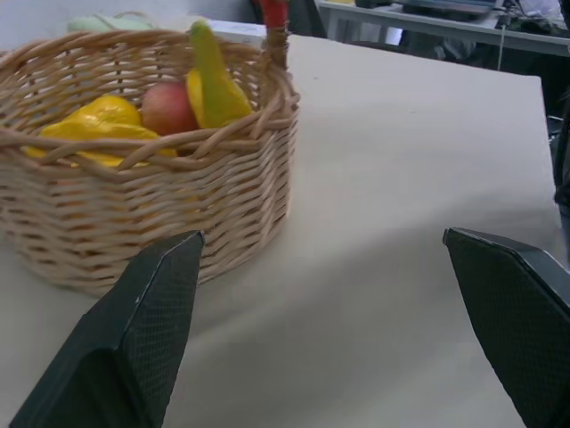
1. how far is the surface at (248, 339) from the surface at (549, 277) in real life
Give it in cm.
Roughly 14.9cm.
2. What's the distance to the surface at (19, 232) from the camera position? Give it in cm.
About 19.0cm from the camera.
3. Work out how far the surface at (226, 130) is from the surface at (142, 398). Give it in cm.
Around 12.1cm.
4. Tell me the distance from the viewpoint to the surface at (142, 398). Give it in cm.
Somewhere near 6.1cm.
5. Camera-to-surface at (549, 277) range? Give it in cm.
Maybe 6.6cm.
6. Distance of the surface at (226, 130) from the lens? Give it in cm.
It's about 15.9cm away.
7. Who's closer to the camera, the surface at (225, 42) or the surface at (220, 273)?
The closer one is the surface at (220, 273).
